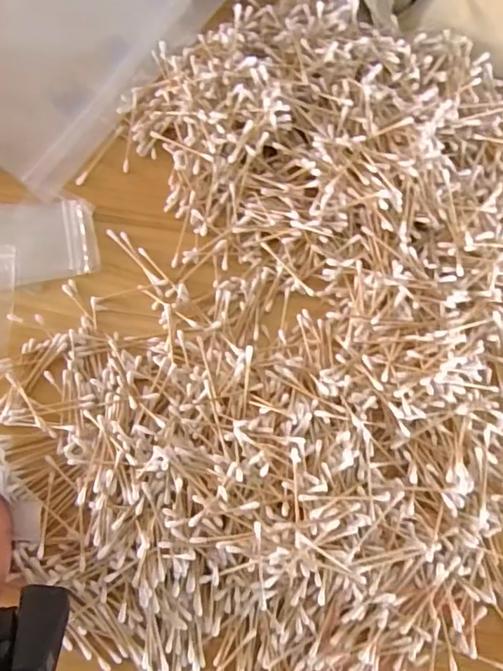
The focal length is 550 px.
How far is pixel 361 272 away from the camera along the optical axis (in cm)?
48.5

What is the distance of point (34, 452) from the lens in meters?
0.457

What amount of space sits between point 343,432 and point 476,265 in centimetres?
19.5

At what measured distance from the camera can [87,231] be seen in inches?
20.32

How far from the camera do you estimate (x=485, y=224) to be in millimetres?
518

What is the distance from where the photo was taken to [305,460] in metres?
0.430

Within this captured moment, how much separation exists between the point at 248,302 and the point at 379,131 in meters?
0.186

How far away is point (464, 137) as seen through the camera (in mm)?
528

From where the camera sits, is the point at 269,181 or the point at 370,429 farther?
the point at 269,181

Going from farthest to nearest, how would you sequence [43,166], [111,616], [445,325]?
1. [43,166]
2. [445,325]
3. [111,616]

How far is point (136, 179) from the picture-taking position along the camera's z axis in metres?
0.541

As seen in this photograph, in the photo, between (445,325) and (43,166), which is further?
(43,166)

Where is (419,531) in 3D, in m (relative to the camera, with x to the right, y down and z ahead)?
(0.135, 0.158, 0.436)

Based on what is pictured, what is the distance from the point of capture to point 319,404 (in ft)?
1.501

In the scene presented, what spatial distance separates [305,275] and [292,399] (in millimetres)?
123

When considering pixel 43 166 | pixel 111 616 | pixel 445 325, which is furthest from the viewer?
pixel 43 166

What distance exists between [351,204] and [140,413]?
10.17 inches

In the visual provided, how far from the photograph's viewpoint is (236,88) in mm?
495

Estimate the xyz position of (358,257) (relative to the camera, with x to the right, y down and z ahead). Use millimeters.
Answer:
(96, -69, 502)

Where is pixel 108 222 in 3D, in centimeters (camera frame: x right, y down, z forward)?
(-13.7, -10.8, 52.4)

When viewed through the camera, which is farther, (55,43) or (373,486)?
(55,43)

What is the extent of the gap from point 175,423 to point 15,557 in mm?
166

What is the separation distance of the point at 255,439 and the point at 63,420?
0.546 ft
